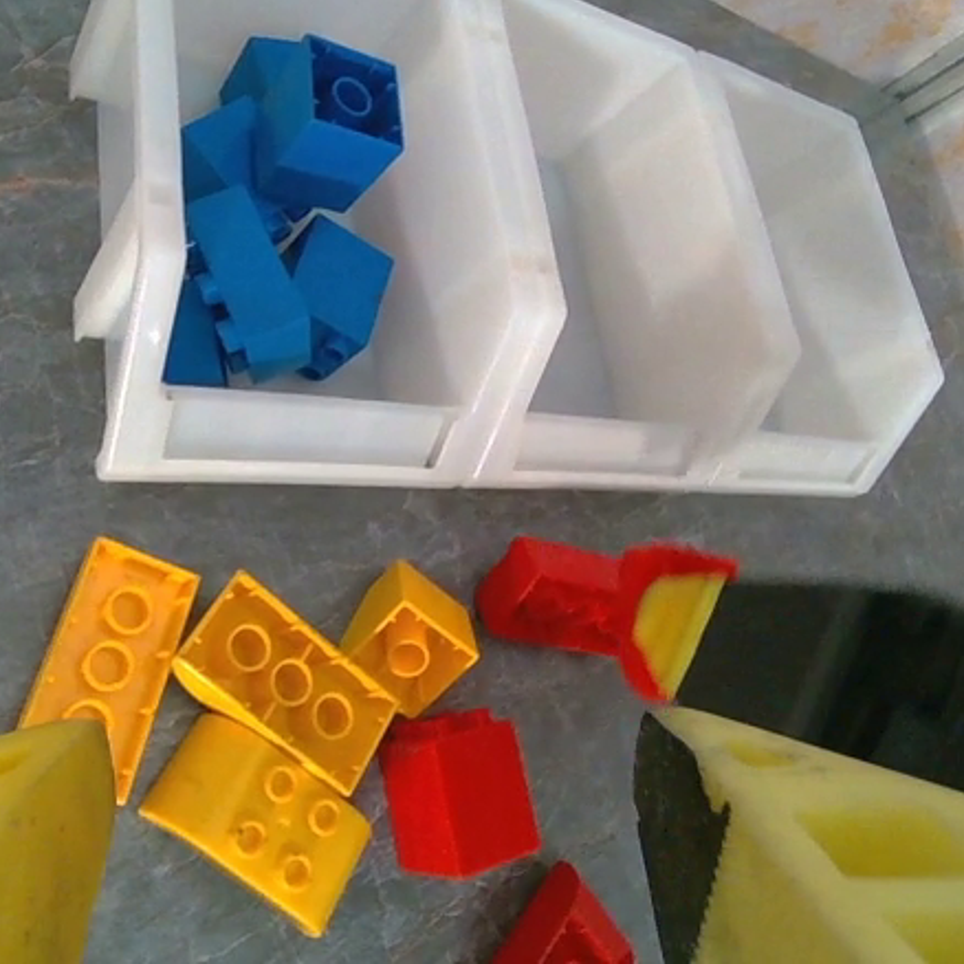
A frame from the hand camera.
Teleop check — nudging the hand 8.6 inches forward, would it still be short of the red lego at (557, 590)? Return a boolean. false
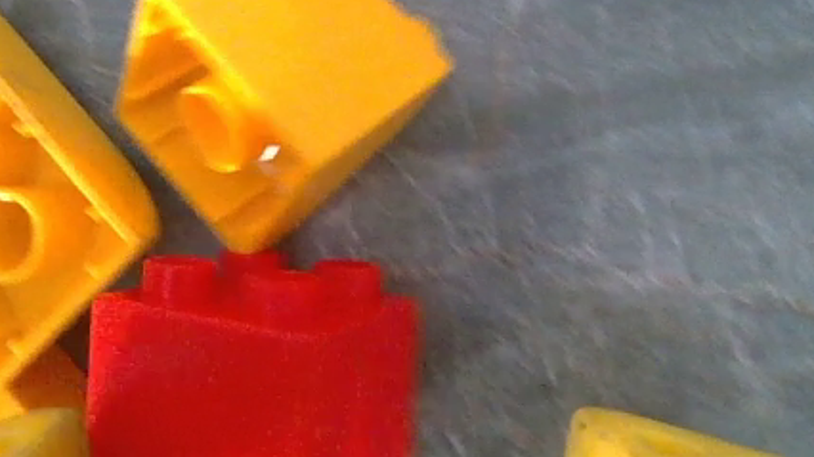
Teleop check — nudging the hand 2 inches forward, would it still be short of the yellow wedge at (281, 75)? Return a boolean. false
